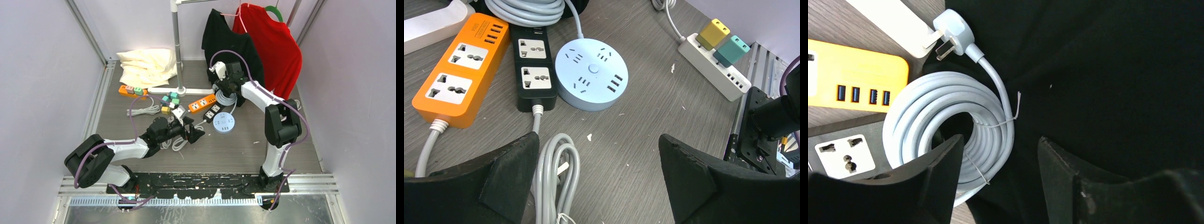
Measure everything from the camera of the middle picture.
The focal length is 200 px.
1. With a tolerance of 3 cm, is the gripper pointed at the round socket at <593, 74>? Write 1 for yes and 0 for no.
0
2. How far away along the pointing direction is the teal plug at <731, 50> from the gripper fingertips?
Around 25.1 cm to go.
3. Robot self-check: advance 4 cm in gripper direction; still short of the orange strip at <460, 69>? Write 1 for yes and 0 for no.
1
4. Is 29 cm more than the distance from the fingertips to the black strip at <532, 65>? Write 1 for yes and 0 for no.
1
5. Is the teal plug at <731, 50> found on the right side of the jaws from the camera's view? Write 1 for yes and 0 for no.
1
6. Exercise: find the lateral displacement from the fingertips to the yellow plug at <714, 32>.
21.9 cm right, more or less.
